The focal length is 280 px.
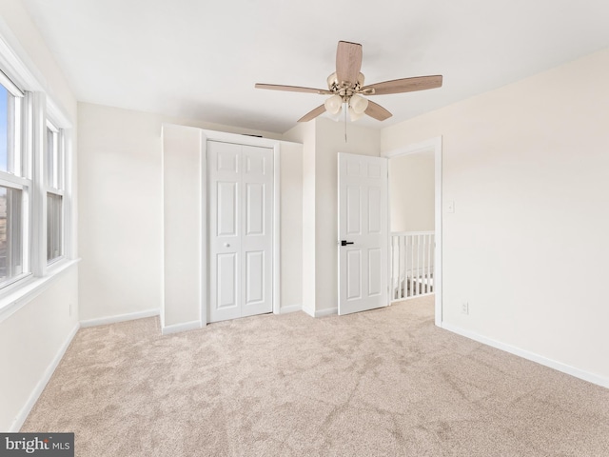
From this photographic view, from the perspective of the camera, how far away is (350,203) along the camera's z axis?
361 cm

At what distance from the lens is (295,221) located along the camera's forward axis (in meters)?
3.75

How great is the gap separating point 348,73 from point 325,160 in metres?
1.78

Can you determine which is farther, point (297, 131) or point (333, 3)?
point (297, 131)

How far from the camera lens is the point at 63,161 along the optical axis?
277 cm

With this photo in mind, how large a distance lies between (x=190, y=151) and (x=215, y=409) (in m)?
2.52

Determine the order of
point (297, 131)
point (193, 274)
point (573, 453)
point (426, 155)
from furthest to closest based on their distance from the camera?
1. point (426, 155)
2. point (297, 131)
3. point (193, 274)
4. point (573, 453)

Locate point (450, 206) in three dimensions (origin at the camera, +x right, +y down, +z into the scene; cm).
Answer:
(160, -25, 308)

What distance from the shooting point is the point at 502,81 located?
2.51 metres

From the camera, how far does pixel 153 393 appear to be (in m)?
1.94

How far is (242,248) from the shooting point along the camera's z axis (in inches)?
136

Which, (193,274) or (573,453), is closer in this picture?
(573,453)

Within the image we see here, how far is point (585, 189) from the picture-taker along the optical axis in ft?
6.98

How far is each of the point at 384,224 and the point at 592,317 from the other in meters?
2.18

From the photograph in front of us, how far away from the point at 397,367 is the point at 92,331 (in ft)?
10.2

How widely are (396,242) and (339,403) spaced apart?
2.77 metres

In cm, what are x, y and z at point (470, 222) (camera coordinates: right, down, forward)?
(172, -6, 290)

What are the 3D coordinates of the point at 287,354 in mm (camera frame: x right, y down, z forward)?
(-149, 1131, 2516)

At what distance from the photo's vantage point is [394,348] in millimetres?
2621

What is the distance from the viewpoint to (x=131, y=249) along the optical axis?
3.32 m

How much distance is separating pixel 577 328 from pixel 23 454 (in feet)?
11.7

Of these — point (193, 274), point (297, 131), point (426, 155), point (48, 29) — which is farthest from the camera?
point (426, 155)

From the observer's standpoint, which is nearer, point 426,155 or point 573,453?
point 573,453
